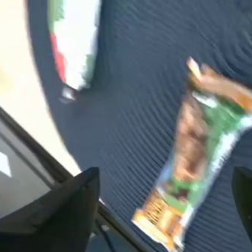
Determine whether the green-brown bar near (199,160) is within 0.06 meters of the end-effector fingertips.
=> yes
